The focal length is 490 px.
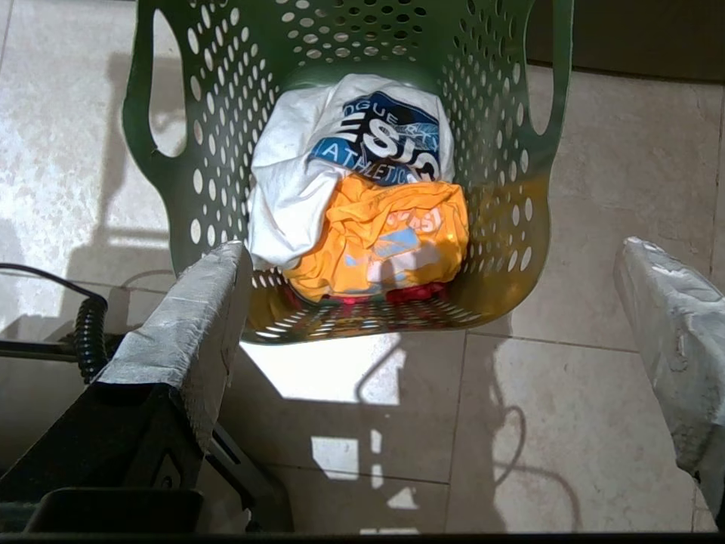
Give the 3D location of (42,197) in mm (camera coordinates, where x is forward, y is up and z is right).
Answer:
(669, 98, -421)

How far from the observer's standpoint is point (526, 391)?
2.098 feet

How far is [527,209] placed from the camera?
15.35 inches

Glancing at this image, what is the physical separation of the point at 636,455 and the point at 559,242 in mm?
303

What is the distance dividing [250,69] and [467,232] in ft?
0.967

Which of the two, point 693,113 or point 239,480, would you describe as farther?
point 693,113

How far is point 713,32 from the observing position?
1.760 feet

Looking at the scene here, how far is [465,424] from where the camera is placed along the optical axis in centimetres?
64.0

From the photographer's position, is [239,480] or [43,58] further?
[43,58]

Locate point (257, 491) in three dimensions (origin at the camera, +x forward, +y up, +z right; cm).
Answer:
(44.1, -19.6, -9.4)

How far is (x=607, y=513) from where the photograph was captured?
624mm

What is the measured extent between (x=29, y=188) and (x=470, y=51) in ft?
1.934

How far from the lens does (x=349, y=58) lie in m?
0.638

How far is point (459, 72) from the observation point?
0.561 m

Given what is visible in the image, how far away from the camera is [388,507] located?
63.7cm

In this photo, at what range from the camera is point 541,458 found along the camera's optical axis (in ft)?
2.078

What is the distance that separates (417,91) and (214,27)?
0.217 metres

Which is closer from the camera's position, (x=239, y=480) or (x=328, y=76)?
(x=239, y=480)

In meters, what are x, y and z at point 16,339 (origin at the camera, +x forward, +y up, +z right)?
(0.655, -0.087, -0.446)

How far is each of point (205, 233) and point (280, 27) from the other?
0.955 ft

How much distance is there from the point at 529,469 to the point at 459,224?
13.80 inches
